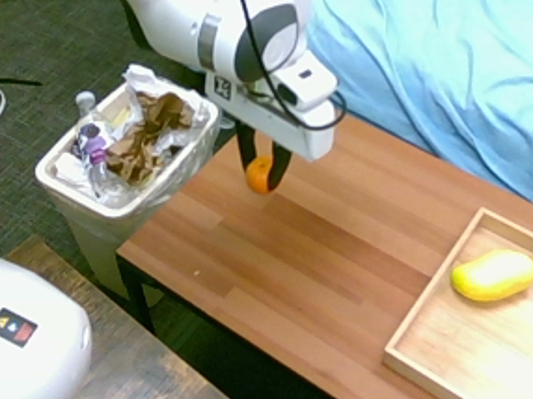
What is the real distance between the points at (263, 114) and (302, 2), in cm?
17.3
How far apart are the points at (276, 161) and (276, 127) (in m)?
0.062
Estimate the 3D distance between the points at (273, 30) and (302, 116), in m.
0.153
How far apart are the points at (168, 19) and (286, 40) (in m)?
0.128
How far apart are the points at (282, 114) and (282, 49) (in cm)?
15.6
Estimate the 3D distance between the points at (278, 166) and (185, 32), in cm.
28.0
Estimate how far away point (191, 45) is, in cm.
81.0
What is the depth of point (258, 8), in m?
0.799
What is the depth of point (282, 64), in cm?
82.7
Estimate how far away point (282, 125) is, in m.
0.961
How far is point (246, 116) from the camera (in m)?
1.001
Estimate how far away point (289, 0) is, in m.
0.835
